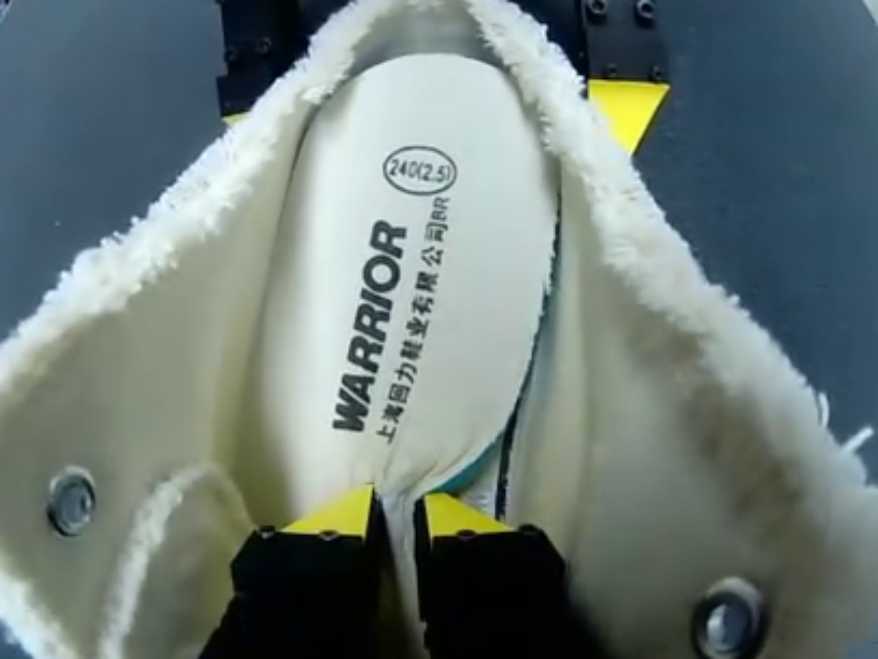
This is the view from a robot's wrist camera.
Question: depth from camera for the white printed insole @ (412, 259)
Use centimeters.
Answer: 9.9 cm.

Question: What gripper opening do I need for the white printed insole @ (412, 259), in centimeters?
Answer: 6.1 cm.

